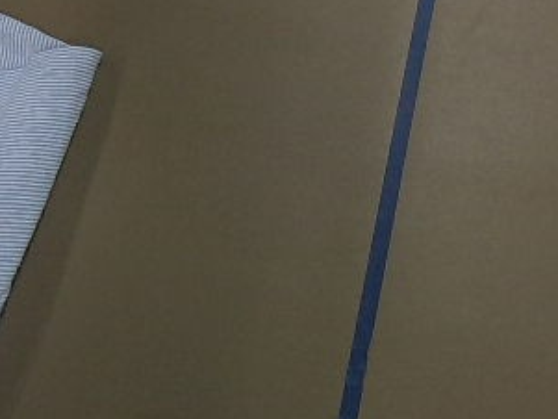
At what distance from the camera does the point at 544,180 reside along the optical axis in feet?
1.628

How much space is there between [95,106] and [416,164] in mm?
193

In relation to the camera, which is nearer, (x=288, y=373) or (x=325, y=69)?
(x=288, y=373)

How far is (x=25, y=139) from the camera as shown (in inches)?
19.07

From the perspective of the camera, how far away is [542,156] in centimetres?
50.0

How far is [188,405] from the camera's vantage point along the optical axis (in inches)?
18.21

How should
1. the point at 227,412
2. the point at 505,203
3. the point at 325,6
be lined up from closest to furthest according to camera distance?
the point at 227,412 < the point at 505,203 < the point at 325,6

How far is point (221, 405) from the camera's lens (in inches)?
18.21

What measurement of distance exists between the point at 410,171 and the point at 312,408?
5.74 inches

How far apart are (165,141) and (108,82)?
0.052 metres

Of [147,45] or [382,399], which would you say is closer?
[382,399]

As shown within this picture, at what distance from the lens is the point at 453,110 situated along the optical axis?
508mm

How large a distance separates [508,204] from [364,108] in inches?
3.99

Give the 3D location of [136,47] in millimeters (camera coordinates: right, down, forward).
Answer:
(-87, -99, 521)

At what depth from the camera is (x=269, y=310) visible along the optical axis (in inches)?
18.75

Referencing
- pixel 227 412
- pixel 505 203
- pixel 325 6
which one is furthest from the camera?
pixel 325 6

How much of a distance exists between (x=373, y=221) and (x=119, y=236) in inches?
5.69

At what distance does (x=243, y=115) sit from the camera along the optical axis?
50.8 cm

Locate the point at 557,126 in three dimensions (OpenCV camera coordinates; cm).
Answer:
(16.5, -4.9, 50.5)

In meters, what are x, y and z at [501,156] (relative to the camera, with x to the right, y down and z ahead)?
(0.131, -0.031, 0.501)

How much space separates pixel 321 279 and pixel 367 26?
0.161 m

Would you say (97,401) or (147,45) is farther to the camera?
(147,45)

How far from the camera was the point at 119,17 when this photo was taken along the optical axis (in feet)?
1.726
